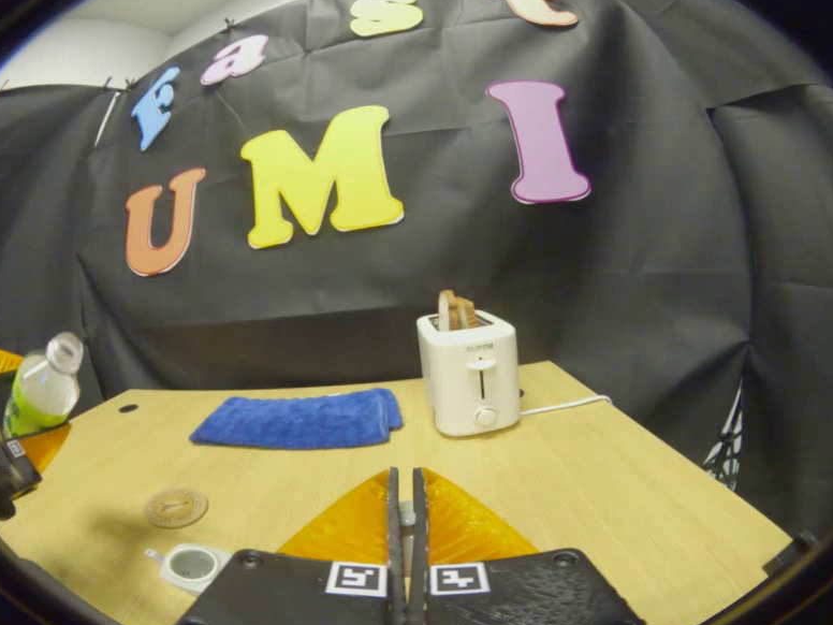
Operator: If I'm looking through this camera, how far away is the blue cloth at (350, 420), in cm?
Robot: 55.7cm
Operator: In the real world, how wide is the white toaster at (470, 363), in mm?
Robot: 124mm
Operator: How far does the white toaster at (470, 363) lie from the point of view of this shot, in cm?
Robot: 43.6cm
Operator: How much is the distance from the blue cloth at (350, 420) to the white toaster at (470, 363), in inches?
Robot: 9.3in
